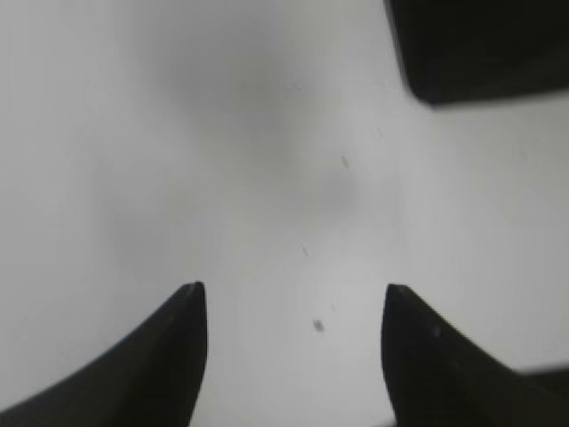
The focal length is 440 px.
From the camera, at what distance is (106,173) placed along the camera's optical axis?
205mm

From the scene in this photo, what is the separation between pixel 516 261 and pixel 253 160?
13.3cm

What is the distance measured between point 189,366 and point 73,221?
0.438 feet

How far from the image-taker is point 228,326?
0.216 m

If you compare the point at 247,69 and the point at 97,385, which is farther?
the point at 247,69

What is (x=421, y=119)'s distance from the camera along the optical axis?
0.199 meters

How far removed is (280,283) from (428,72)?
0.118 metres

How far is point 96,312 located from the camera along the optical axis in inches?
8.48

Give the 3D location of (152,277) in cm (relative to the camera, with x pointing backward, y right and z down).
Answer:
(-21.2, -6.4, 3.8)

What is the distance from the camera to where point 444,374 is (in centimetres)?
7.8

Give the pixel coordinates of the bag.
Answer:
(480, 44)

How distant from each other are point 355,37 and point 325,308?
12.7 centimetres

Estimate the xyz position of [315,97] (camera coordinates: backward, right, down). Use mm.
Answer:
(-198, 14, -46)

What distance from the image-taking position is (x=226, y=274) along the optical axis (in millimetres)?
212

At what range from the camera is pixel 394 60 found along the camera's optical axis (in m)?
0.195

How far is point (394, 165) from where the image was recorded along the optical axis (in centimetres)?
20.2

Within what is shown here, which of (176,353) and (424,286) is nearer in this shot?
(176,353)

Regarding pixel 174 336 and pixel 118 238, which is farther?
pixel 118 238
